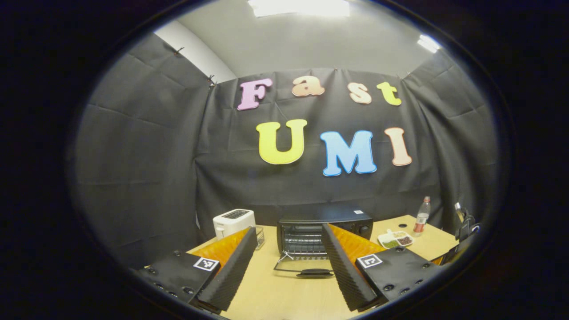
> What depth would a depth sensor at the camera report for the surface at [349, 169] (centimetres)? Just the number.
83.0
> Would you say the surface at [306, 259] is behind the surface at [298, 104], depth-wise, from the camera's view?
No
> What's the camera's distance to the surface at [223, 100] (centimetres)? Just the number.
109.4
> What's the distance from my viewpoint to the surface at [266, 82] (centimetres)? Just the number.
105.1
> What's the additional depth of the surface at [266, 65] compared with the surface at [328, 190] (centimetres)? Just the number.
110.3
